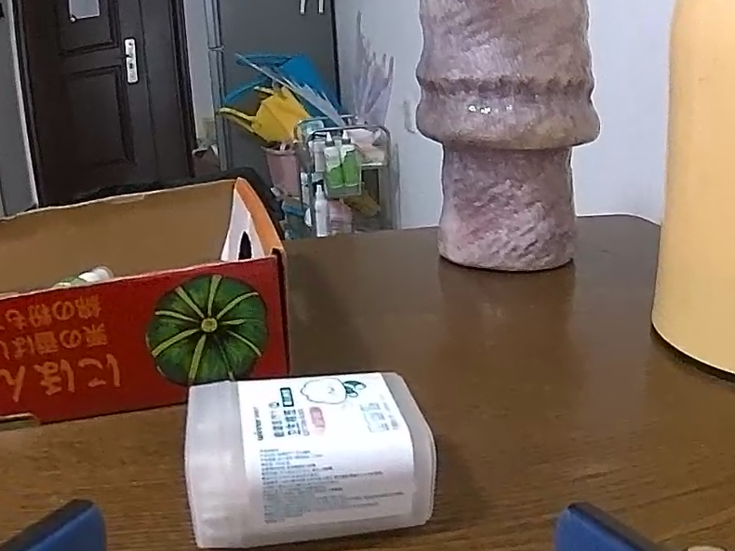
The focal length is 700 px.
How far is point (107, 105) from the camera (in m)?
4.221
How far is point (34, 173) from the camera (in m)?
4.289
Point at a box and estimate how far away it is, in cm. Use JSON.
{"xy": [6, 381], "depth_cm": 30.5}
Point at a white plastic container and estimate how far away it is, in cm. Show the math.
Location: (309, 460)
Edges: (184, 468), (434, 452)
Size in the image = √((434 − 184)² + (468 − 452)²) = 251 px
Actual size ≈ 8.0 cm
Depth = focal length × actual size / size in the image = 700 × 8.0 / 251 = 22.3 cm
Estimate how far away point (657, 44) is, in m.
0.658
